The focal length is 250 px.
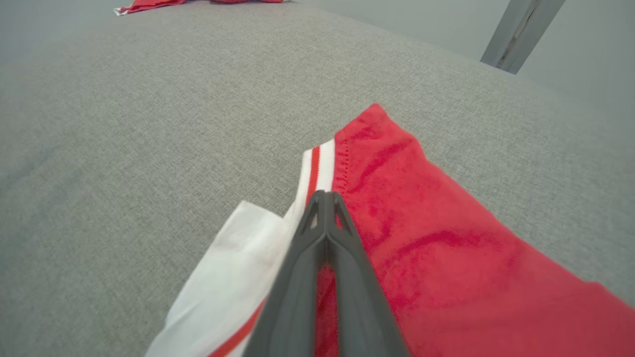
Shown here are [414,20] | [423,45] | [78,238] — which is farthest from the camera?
[414,20]

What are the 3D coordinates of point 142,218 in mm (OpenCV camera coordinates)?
(-108, 25, 148)

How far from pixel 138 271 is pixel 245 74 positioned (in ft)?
0.586

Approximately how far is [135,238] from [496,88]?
30.7 cm

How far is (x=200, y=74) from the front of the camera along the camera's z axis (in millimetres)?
228

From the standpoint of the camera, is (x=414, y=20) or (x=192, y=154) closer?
(x=192, y=154)

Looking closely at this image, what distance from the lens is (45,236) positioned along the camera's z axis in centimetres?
14.8

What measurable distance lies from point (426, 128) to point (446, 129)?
0.015m

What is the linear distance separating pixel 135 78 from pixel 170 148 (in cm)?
11.5

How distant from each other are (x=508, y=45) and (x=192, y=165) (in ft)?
1.935

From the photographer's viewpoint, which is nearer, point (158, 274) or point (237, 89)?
point (158, 274)

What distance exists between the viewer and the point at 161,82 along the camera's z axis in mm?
224

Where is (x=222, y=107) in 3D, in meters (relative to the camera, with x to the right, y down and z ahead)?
(-0.078, -0.057, 0.199)

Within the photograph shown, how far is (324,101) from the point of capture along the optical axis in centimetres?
20.1

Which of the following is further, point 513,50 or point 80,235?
point 513,50

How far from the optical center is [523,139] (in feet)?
0.578

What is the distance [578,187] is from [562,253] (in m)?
0.056

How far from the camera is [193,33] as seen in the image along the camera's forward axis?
28.3 cm

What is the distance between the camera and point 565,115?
0.199m

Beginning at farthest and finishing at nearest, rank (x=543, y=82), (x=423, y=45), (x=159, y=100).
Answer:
(x=543, y=82), (x=423, y=45), (x=159, y=100)

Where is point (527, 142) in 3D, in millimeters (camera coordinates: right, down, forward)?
(153, -26, 175)

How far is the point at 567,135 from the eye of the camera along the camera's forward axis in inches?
7.17

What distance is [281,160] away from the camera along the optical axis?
0.544 feet
